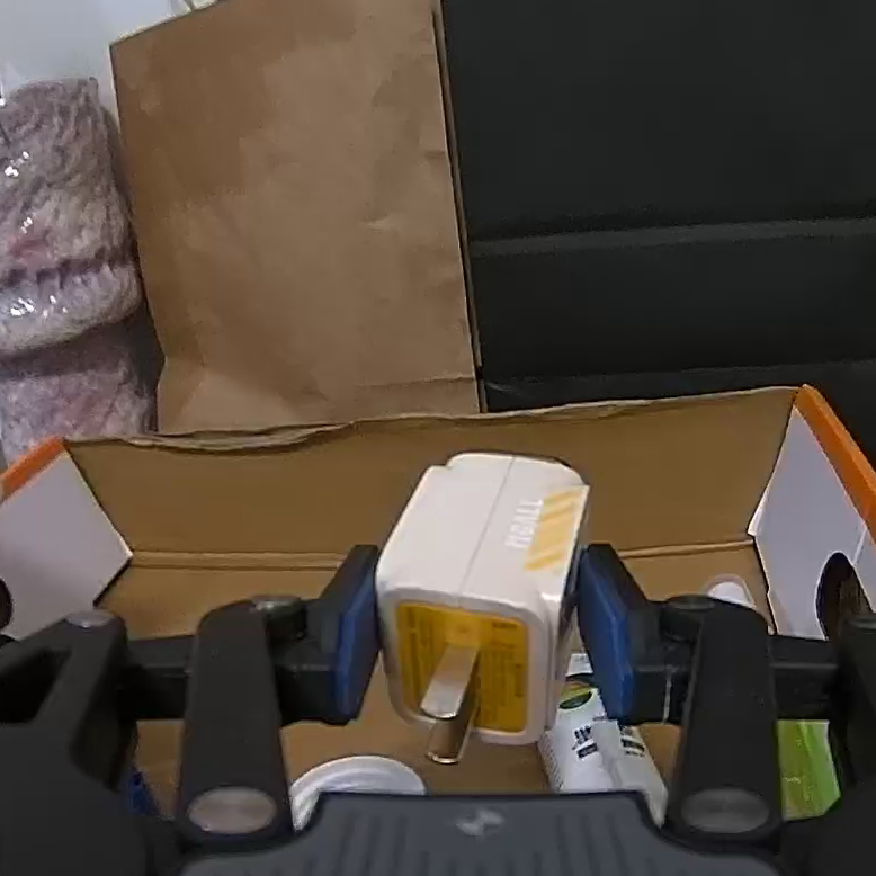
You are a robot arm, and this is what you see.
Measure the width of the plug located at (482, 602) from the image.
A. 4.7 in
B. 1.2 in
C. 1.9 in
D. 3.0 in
B
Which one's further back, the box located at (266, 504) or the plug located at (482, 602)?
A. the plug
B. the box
B
